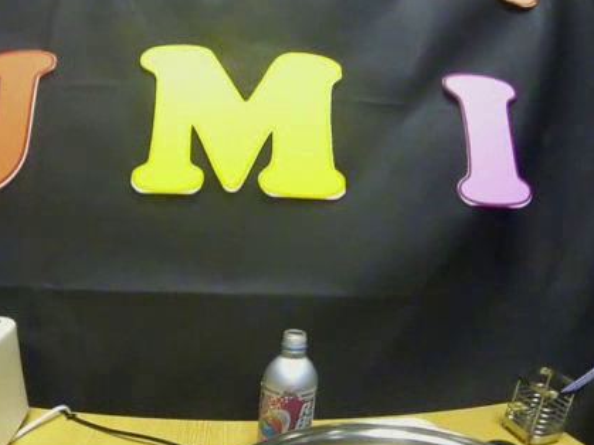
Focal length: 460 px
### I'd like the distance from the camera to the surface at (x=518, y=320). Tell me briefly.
The distance between the lens and the surface at (x=518, y=320) is 751 millimetres.

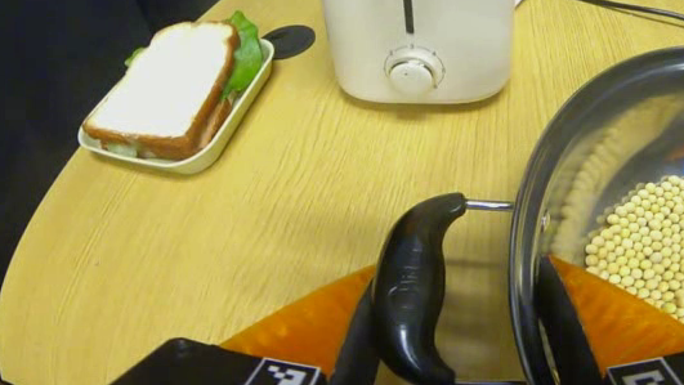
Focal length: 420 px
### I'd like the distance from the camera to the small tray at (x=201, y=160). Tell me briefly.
The distance between the lens and the small tray at (x=201, y=160) is 238 millimetres.

